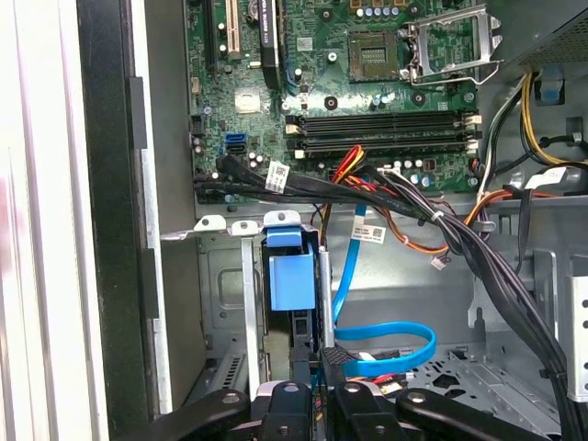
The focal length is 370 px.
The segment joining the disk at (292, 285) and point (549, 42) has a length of 23.9 centimetres.
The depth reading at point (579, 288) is 16.9 centimetres.
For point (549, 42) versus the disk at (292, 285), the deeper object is point (549, 42).
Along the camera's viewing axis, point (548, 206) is 22.6 centimetres out.
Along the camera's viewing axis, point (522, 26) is 25.5 centimetres out.
